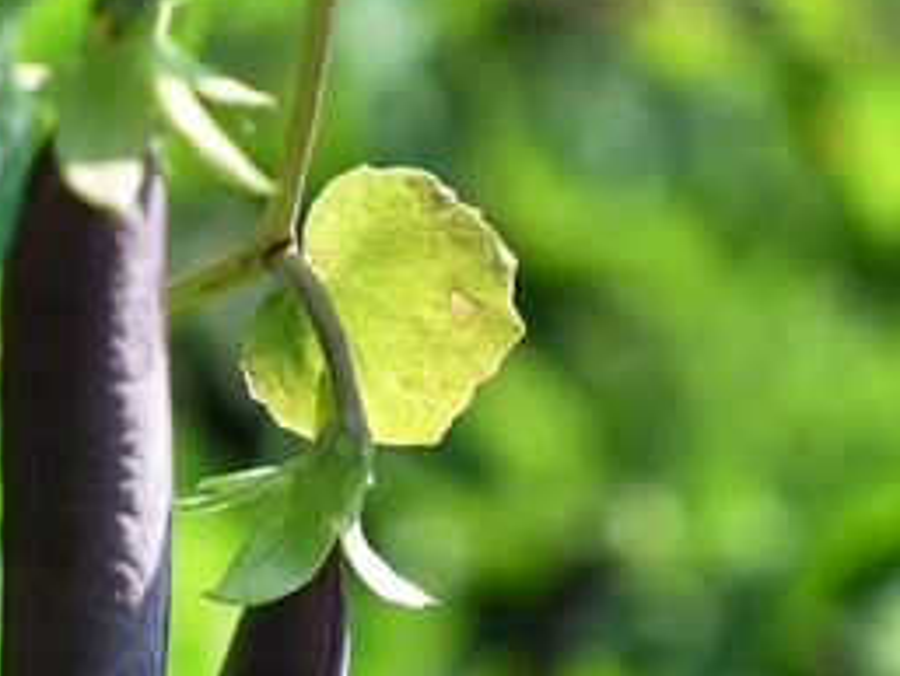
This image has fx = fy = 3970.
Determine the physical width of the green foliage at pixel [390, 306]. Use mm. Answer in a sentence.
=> The green foliage at pixel [390, 306] has a width of 22 mm.
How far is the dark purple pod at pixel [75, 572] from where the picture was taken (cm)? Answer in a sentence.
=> The camera is separated from the dark purple pod at pixel [75, 572] by 35.1 cm.
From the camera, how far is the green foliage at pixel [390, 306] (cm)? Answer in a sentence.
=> From the viewpoint of this photo, the green foliage at pixel [390, 306] is 37.6 cm away.
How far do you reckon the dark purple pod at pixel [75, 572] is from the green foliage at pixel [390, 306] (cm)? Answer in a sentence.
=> Measured in 3D, the distance from the dark purple pod at pixel [75, 572] to the green foliage at pixel [390, 306] is 4.7 cm.
